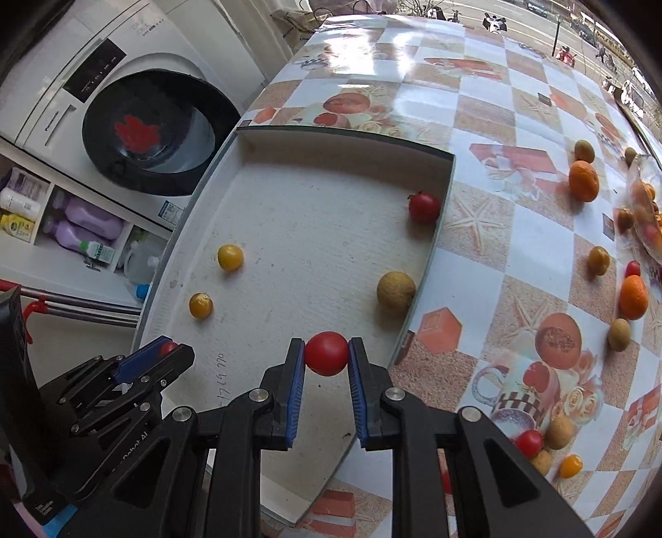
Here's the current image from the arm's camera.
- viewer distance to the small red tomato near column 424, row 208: 158 millimeters.
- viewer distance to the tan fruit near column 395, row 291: 146 millimeters.
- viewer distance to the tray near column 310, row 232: 196 millimeters.
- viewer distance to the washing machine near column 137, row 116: 355 millimeters.
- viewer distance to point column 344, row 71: 241 millimeters.
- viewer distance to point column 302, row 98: 246 millimeters.
